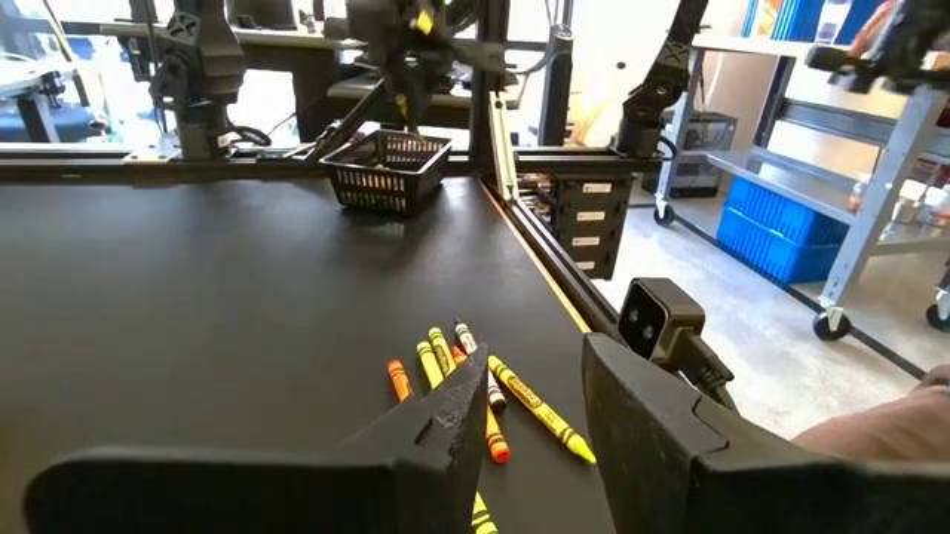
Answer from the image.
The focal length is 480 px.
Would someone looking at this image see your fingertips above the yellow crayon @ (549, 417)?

yep

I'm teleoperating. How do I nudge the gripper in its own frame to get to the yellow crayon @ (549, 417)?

right 1.1 inches, down 4.3 inches and forward 4.8 inches

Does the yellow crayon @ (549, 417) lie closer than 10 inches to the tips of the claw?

yep

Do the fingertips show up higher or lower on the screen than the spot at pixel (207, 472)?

higher

